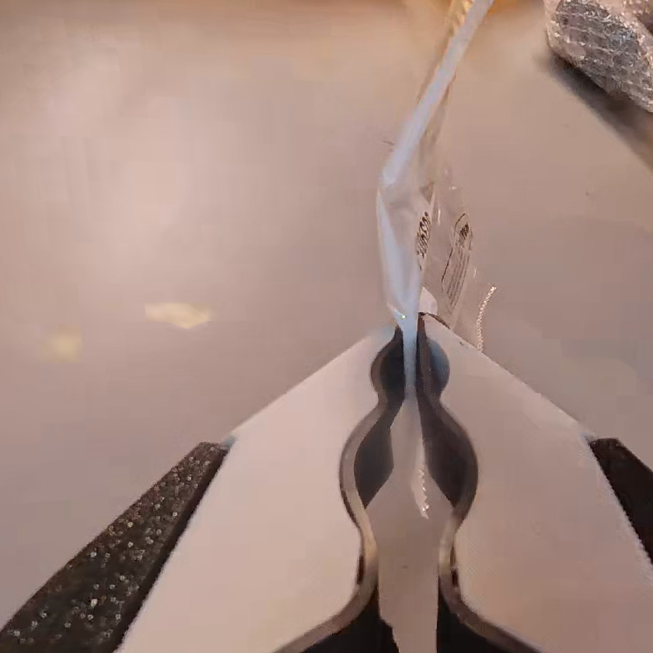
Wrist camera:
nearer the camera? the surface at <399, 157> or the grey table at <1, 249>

The surface at <399, 157> is nearer the lens.

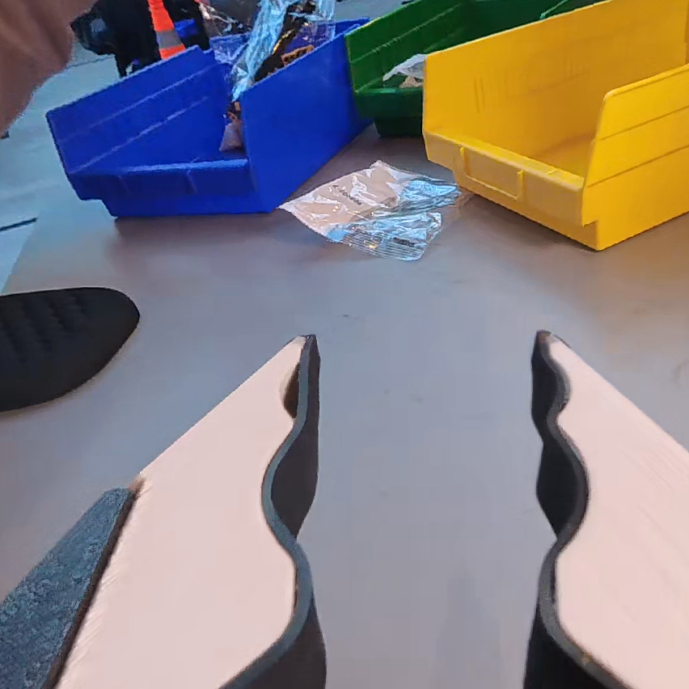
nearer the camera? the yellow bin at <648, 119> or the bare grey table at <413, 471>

The bare grey table is nearer the lens.

